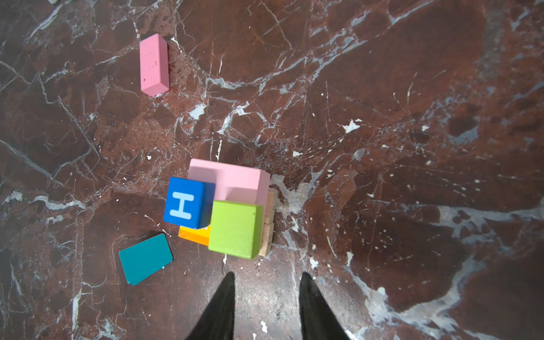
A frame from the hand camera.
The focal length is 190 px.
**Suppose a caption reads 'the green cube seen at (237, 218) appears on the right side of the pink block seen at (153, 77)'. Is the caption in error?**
No.

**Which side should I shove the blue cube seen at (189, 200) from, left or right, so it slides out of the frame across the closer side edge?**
Right.

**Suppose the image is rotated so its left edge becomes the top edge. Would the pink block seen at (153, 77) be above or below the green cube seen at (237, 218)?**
Above.

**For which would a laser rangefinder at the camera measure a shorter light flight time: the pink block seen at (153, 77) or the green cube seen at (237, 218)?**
The green cube.

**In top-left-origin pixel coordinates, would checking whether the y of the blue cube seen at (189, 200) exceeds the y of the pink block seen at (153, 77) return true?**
Yes.

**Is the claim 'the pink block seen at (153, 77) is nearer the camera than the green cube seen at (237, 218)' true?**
No.

